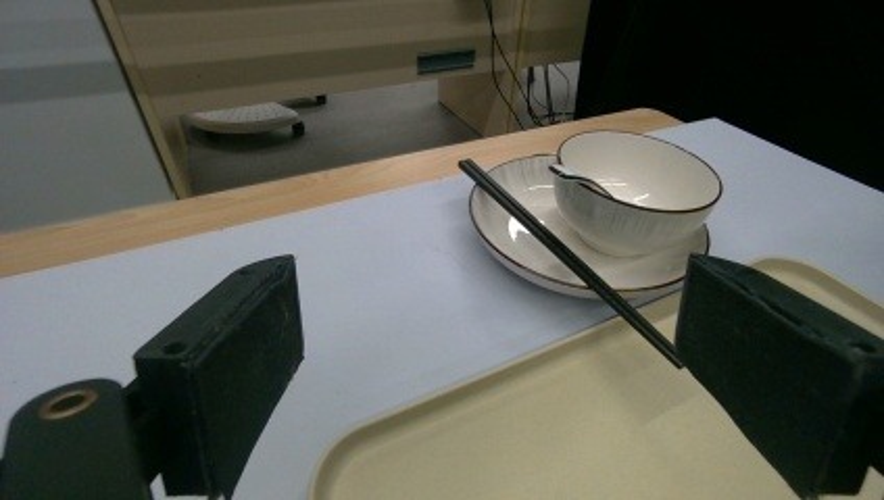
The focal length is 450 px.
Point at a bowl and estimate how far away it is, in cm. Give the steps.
Pixel: (634, 219)
Opposite edges: (555, 193), (720, 193)
Apparent span = 720 − 555 = 165 px
True span ≈ 11.0 cm
Distance = focal length × true span ÷ apparent span = 450 × 11.0 ÷ 165 = 30.0 cm
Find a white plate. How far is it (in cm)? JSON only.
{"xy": [639, 276], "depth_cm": 32.5}
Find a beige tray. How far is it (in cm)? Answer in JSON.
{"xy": [586, 421], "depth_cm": 24.3}
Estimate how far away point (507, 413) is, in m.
0.245
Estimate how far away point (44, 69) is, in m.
1.018
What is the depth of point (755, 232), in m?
0.388
